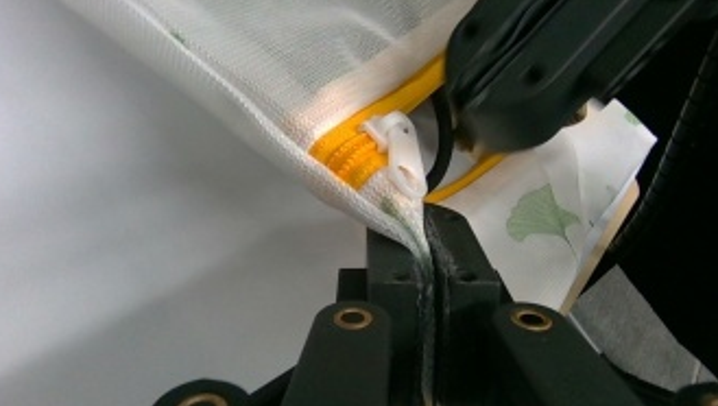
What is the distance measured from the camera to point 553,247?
0.769ft

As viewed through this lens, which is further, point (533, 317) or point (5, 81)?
point (5, 81)

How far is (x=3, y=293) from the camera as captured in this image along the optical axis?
0.357 feet

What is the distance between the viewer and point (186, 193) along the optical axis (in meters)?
0.14

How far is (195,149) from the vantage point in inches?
6.10

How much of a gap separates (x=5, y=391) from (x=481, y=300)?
0.330 ft

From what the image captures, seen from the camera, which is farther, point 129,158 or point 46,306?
point 129,158

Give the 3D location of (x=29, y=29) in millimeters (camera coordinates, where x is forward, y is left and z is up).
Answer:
(147, 101, 53)

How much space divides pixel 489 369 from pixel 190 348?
81mm

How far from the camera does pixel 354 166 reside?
0.345 feet

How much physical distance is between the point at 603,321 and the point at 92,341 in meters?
1.62

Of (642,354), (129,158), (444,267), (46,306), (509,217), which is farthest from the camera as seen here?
(642,354)

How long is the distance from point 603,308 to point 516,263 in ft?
4.90

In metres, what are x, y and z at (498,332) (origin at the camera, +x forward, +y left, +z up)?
(0.068, -0.021, -0.019)

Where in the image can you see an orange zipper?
(367, 142)

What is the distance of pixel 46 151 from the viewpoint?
0.13 metres

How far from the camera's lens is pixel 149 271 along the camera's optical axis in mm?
128

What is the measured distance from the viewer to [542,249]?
0.750 ft
